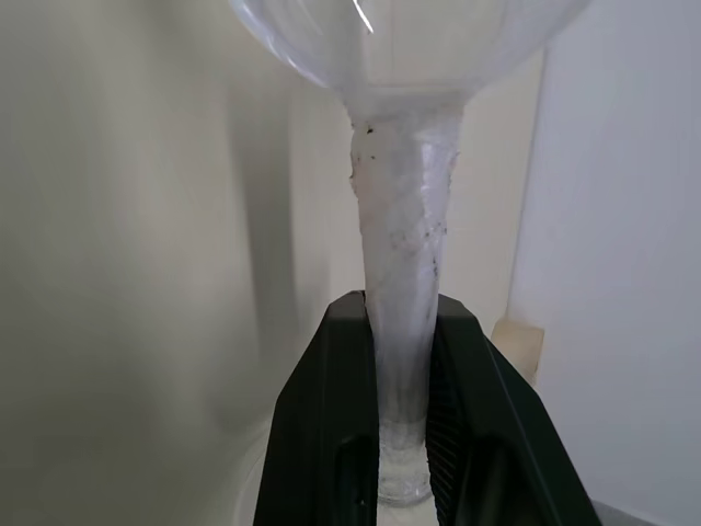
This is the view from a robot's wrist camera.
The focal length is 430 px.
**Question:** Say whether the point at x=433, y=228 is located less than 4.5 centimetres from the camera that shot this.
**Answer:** No

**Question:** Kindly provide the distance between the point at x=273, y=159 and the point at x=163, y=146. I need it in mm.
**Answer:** 31

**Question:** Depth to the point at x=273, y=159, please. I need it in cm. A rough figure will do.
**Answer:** 11

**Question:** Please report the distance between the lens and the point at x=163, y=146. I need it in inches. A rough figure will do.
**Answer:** 3

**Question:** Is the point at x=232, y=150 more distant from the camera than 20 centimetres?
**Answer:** No

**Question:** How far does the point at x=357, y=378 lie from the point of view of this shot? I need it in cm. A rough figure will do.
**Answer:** 6

